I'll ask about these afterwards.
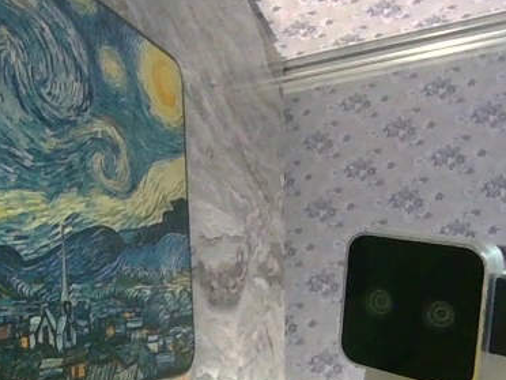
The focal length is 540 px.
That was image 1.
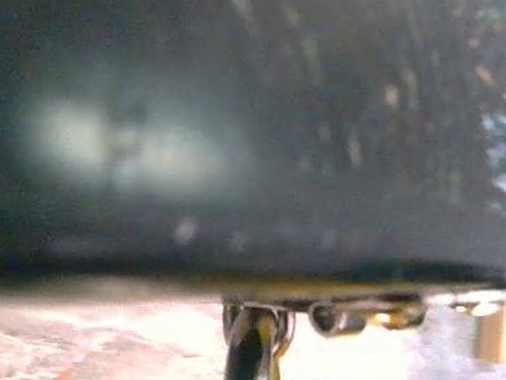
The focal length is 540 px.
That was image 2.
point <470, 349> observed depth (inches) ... 10.6
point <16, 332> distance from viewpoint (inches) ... 4.7
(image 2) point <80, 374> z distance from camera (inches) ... 5.1
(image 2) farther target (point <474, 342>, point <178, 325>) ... point <474, 342>
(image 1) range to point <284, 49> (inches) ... 33.8
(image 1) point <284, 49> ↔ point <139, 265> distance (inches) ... 26.4
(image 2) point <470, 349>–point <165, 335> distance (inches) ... 7.3
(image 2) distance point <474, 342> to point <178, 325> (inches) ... 7.3
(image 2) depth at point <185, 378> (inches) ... 6.1
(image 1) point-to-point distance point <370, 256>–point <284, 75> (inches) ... 29.4
